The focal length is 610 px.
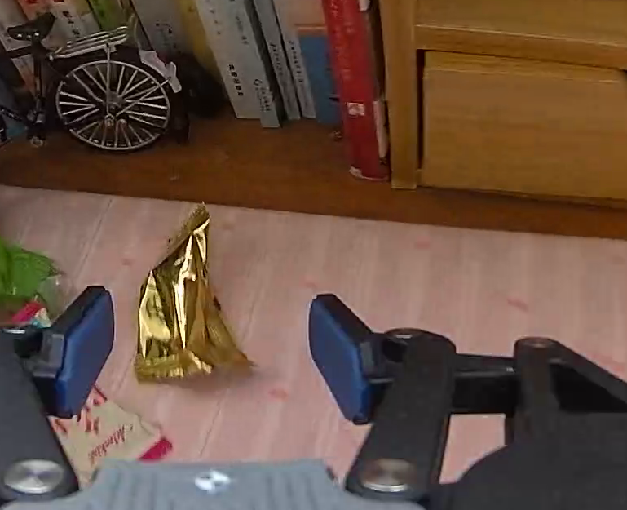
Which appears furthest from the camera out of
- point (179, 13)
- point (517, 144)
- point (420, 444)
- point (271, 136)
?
point (271, 136)

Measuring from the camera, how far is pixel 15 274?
0.776 feet

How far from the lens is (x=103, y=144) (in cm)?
31.0

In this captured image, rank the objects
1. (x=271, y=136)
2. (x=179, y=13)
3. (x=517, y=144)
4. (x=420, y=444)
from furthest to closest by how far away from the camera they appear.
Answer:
(x=271, y=136) → (x=179, y=13) → (x=517, y=144) → (x=420, y=444)

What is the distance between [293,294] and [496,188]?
0.098 metres

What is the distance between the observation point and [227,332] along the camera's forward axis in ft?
0.793

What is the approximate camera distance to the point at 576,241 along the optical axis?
24.9cm

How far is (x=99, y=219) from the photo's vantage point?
290 millimetres

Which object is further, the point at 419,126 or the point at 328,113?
the point at 328,113

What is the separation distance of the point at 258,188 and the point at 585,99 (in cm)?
15.7

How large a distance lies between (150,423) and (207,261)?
70 mm

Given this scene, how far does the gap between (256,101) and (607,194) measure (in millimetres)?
179

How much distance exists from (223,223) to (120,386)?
0.089 metres

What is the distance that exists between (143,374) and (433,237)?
134 mm

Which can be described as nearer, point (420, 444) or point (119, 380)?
point (420, 444)

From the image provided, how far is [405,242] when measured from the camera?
0.261m

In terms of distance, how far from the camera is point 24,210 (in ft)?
0.982

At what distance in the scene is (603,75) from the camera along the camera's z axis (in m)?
0.199

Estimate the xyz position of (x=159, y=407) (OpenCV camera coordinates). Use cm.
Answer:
(-6.0, 6.2, 23.4)

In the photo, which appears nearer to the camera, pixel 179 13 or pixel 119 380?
pixel 119 380

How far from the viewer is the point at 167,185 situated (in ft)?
0.981

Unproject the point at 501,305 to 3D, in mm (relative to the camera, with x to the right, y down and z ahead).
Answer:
(77, 22, 239)

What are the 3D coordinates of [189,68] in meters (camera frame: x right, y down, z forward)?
(-0.063, -0.096, 0.300)
